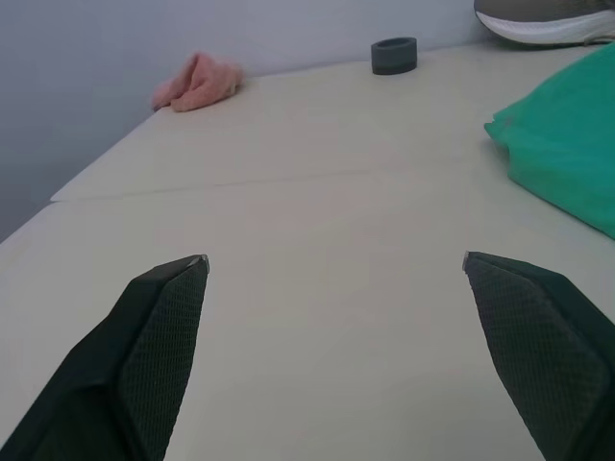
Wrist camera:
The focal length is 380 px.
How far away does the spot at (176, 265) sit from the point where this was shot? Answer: 3.6 in.
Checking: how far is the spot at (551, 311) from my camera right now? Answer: 2.6 in.
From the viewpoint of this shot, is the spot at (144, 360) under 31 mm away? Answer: No.
